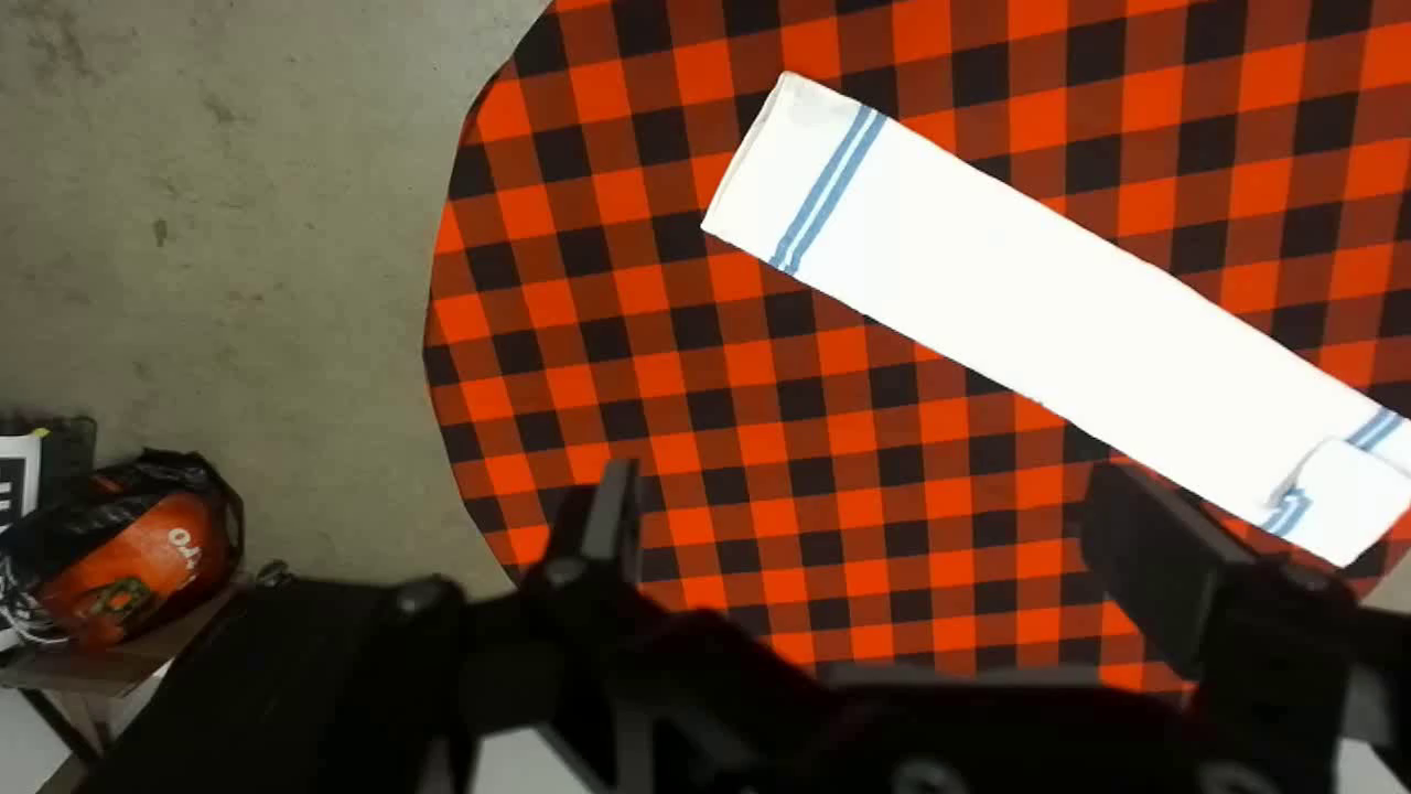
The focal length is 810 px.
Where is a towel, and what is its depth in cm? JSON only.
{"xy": [854, 205], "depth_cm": 63.3}
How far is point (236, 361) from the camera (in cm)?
156.7
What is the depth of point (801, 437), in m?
0.730
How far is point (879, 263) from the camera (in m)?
0.651
